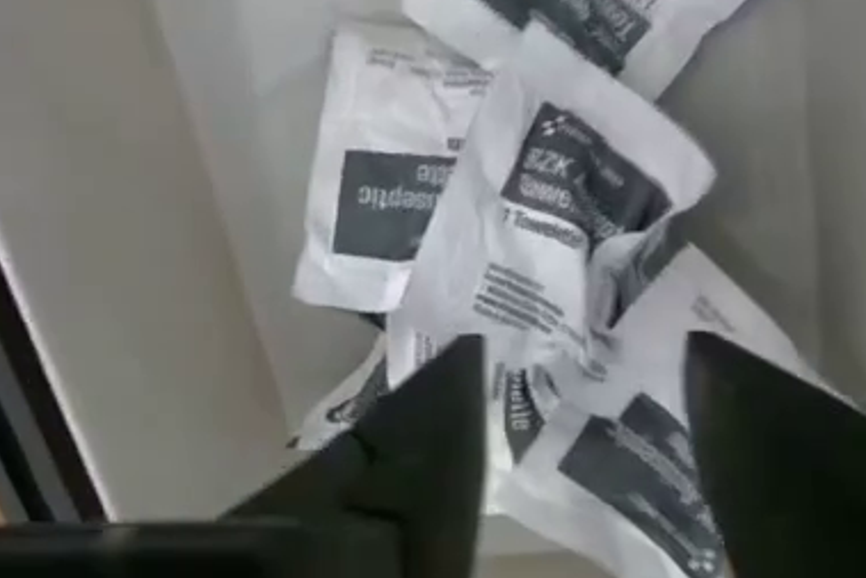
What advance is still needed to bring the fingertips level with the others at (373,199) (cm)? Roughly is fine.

3

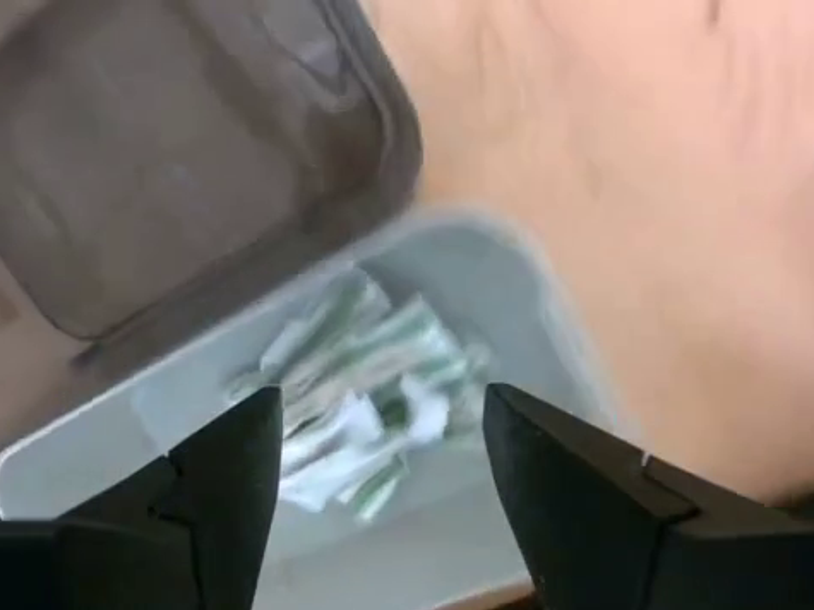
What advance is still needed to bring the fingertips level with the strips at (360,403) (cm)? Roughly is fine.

11

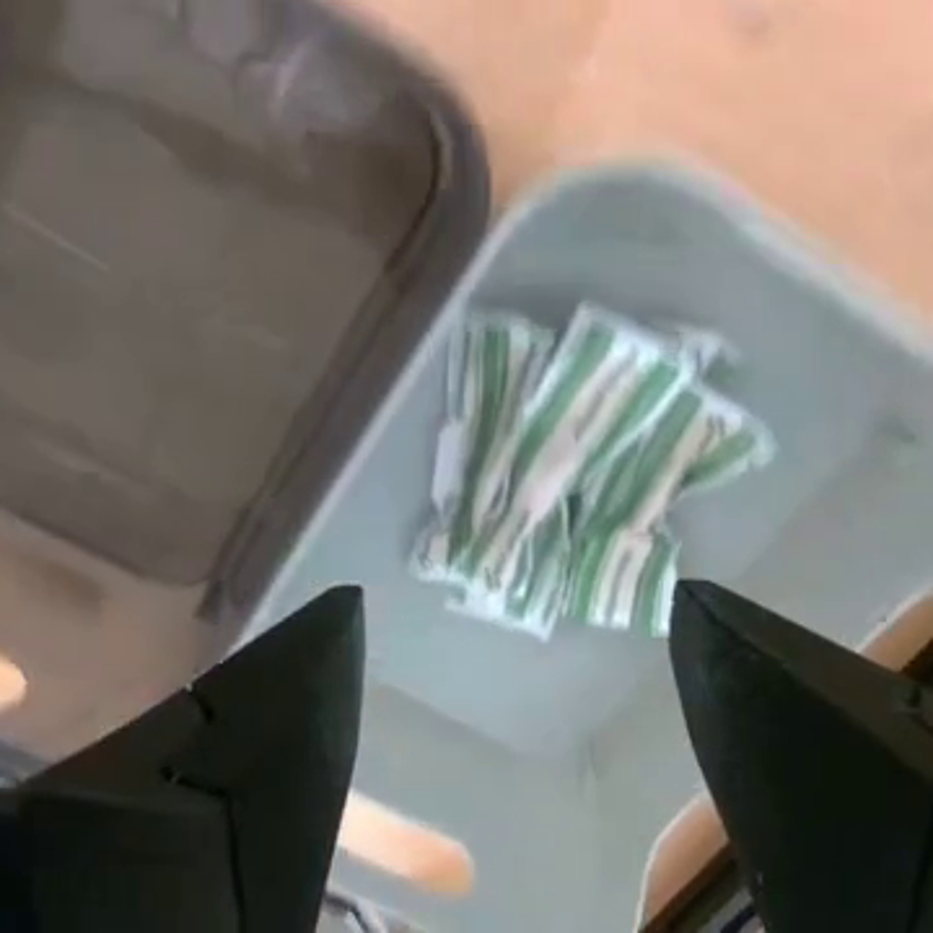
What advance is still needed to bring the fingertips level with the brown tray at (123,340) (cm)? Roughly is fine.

15

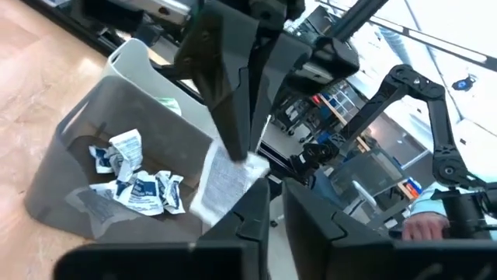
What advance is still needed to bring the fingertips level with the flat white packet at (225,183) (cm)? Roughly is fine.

3

